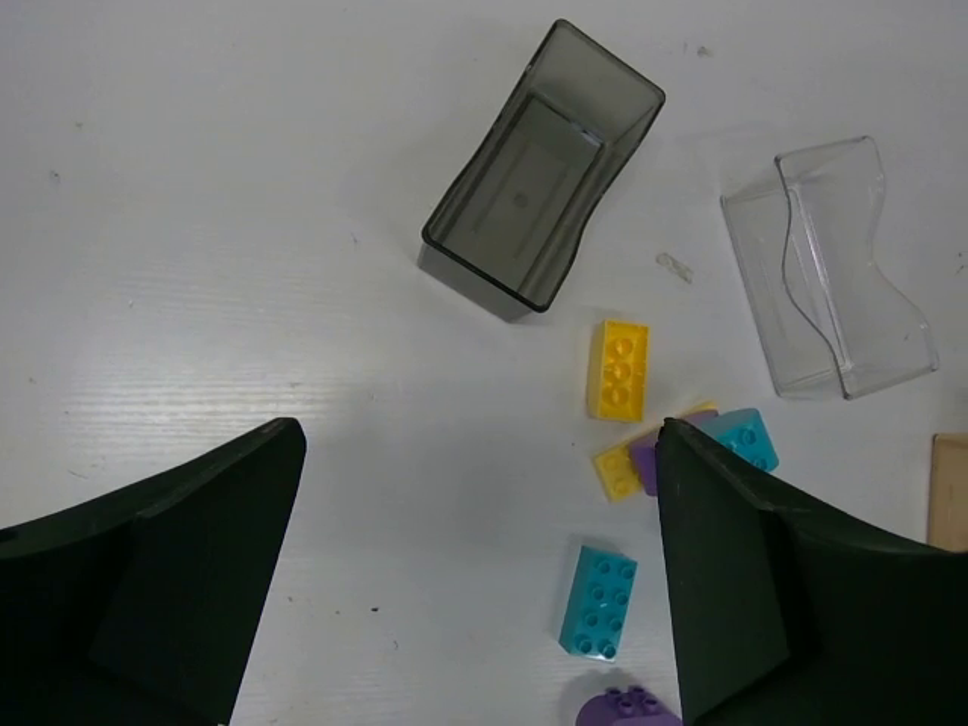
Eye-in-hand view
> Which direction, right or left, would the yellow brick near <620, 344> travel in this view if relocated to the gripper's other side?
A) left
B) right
A
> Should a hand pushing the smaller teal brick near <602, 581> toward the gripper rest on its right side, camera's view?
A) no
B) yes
B
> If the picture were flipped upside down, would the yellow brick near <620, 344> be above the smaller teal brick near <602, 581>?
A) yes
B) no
B
